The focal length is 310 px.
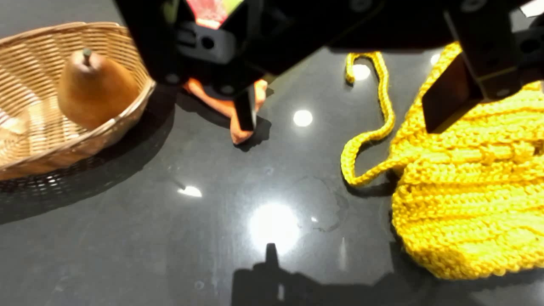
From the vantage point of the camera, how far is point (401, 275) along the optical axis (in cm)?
23.3

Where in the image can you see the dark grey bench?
[127, 255]

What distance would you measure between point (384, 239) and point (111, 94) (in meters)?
0.260

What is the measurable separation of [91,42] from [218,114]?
0.148m

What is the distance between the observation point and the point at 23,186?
0.939 ft

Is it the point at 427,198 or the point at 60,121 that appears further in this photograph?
the point at 60,121

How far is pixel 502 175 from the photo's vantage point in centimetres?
20.7

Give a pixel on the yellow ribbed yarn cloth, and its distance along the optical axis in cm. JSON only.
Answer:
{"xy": [467, 203], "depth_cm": 20.6}

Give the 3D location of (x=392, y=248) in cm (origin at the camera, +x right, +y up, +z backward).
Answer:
(9.3, -7.4, -24.3)

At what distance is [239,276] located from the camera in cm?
23.8

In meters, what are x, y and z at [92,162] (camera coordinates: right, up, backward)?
(-0.173, -0.008, -0.298)

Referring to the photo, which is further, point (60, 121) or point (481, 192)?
point (60, 121)

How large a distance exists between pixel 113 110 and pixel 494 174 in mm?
302

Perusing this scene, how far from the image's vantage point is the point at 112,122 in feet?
0.852

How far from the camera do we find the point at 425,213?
8.26 inches

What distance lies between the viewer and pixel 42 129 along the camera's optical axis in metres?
0.306

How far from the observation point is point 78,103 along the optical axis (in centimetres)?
26.7

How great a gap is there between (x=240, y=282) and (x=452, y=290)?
0.155m

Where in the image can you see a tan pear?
(95,93)
